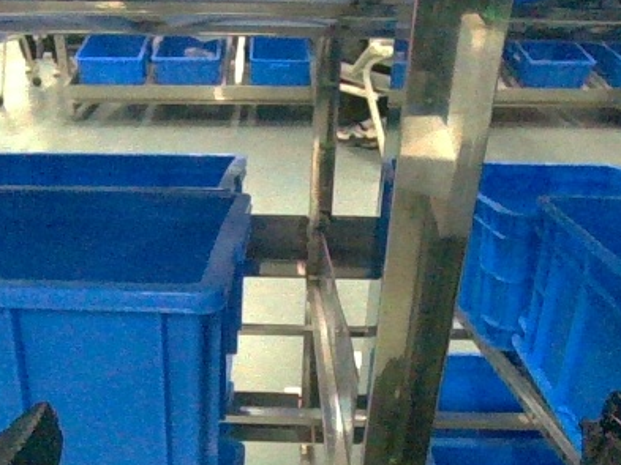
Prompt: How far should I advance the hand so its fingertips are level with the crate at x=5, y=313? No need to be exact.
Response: 27 cm

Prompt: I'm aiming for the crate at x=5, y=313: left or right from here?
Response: Left

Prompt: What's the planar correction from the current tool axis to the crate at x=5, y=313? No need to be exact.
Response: Left: 18 cm, down: 16 cm

